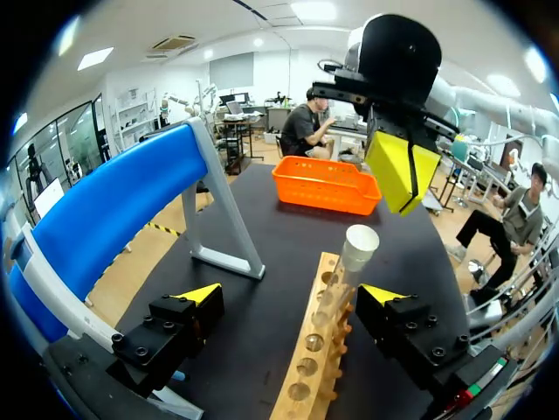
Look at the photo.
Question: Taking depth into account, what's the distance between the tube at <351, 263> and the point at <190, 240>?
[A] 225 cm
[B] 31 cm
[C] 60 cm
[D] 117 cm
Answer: [B]

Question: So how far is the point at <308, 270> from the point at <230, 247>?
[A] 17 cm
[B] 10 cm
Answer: [A]

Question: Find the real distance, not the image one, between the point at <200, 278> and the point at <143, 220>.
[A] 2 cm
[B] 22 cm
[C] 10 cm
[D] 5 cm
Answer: [B]

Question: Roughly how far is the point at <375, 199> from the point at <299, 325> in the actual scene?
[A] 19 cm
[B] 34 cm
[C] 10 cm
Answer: [B]

